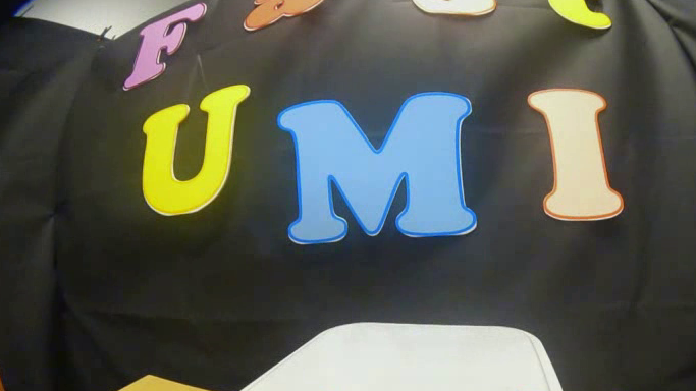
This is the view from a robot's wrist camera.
1. what is distance of point 554,165 to the camera
Measure in centimetres. Don't use digits.
forty-nine centimetres
2. From the camera's point of view, which is nearer: point 409,245 or point 313,54?
point 409,245
3. Say the depth of point 646,111. Measure in centimetres. Don't use digits.
forty-five centimetres
4. what is distance of point 536,276 to the camera
Measure in centimetres. Don't use digits.
forty-seven centimetres
5. What is the distance between point 554,165 and point 646,111, measured point to point (centimetres)? Don't use digits.
twenty-nine centimetres
